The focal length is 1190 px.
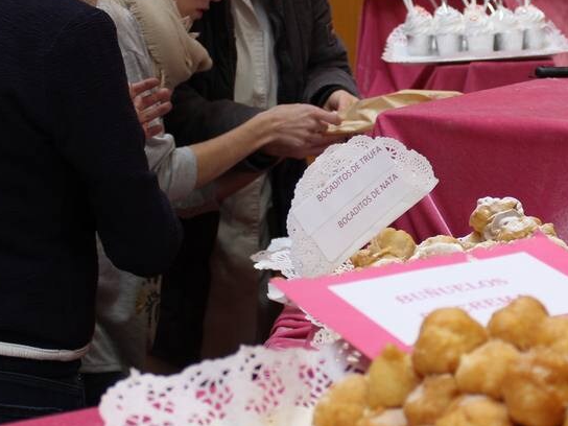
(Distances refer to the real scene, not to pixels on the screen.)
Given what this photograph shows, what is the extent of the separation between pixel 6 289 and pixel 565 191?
686mm

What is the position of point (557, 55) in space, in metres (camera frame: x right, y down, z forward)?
(0.70, -0.40, 3.00)

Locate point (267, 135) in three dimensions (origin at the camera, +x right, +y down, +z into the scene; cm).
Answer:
(-3, -13, 198)

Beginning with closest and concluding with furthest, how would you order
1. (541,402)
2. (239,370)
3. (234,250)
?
(541,402) → (239,370) → (234,250)

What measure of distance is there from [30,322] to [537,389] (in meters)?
0.91

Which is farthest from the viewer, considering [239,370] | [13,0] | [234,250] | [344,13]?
[344,13]

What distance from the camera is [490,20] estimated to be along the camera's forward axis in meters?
2.83

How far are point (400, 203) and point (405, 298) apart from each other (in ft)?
1.52

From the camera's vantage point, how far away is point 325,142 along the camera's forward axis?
6.78 ft

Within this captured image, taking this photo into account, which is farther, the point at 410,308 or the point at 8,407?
the point at 8,407

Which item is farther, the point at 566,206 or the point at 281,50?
the point at 281,50

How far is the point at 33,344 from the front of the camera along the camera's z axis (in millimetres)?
1504

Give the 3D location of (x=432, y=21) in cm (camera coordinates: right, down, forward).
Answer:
(36, -47, 288)

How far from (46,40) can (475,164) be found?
0.58 meters

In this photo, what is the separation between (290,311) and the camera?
139cm

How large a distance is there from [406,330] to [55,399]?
0.77 meters

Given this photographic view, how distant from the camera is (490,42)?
2.77 meters

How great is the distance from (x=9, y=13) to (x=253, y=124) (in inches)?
26.0

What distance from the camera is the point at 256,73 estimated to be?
2.41m

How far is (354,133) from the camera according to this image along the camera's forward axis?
193 centimetres

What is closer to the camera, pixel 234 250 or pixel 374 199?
pixel 374 199

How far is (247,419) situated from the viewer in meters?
0.80

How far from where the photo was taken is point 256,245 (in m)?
2.41
